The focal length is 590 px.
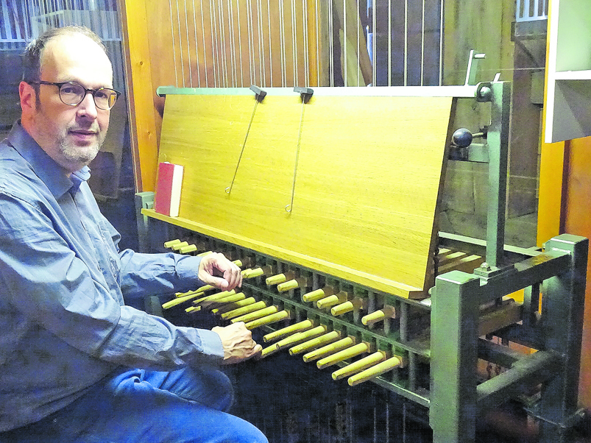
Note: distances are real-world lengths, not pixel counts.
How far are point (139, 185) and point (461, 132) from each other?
2.09 ft

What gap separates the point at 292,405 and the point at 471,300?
1.52 feet

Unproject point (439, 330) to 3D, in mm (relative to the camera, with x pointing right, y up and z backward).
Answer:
(261, -197, -1070)

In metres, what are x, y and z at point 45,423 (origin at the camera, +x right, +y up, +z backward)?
(-0.38, -0.31, -0.89)

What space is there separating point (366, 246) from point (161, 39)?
2.08ft

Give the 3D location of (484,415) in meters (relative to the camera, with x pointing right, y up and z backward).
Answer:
(0.38, -0.39, -1.18)

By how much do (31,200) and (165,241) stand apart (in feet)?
2.02

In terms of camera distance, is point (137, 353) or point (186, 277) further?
point (186, 277)

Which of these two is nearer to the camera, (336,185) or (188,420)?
(188,420)

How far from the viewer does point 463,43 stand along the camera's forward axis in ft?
5.45

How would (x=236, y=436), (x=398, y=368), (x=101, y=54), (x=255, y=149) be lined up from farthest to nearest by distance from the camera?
(x=255, y=149), (x=398, y=368), (x=236, y=436), (x=101, y=54)

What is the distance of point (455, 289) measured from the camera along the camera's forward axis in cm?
103

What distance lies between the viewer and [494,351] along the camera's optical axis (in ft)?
4.33

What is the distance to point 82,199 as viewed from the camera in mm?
947

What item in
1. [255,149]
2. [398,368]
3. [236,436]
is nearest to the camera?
[236,436]

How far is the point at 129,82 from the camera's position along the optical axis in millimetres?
1165

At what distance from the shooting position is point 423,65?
171 cm

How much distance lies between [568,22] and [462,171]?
0.66 meters

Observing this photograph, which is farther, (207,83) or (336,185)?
(207,83)

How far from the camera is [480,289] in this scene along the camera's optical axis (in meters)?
1.07

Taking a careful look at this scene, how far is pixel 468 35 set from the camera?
5.38 feet

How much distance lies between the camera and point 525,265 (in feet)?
3.95

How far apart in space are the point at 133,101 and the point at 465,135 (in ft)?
2.20
